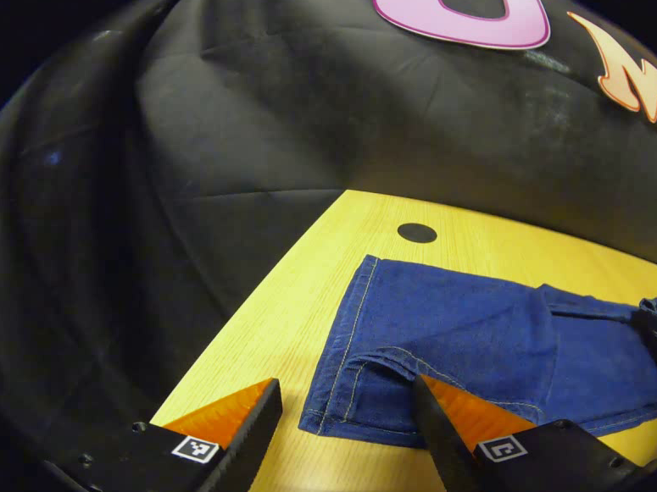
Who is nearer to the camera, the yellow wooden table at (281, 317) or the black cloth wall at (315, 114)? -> the yellow wooden table
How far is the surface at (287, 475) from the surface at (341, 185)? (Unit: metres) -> ~0.458 m
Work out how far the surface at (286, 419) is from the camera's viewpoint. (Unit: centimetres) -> ~12.7 cm
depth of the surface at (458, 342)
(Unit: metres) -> ~0.173 m
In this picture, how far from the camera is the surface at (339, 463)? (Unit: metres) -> ~0.100 m
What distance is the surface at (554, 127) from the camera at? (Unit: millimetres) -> ~265 mm
